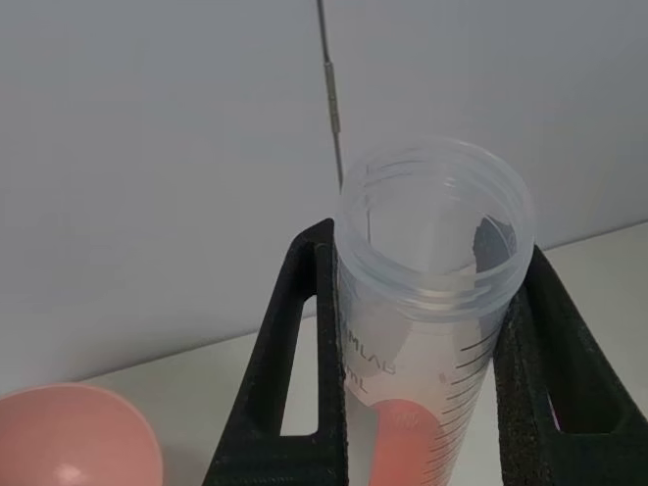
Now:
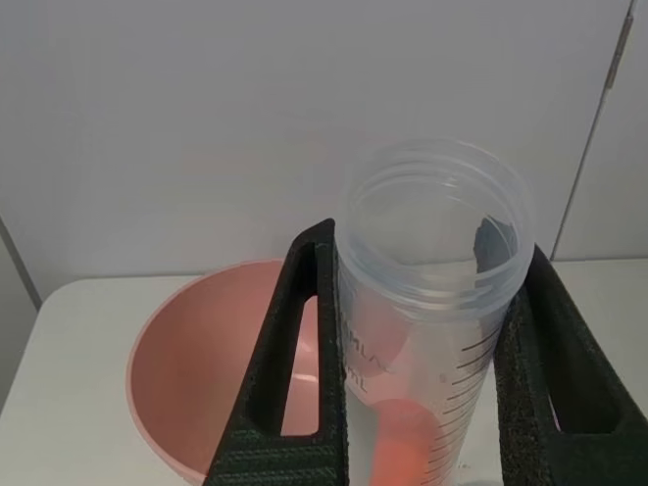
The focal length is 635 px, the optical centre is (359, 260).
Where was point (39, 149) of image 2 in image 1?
out of view
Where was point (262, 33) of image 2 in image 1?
out of view
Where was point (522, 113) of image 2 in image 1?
[259, 176]
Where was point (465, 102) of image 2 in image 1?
[194, 179]
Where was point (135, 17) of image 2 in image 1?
out of view
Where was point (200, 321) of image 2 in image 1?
out of view
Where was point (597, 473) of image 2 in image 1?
on the gripper
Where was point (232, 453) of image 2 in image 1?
on the gripper
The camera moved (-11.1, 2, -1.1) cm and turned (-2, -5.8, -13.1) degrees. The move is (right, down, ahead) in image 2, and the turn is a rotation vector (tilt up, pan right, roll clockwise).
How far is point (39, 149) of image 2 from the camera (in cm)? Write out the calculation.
Same point in image 1: out of view, so can't triangulate
Depth ≈ 39.3 cm
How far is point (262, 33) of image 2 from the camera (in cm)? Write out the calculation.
Same point in image 1: out of view, so can't triangulate
Depth ≈ 35.3 cm
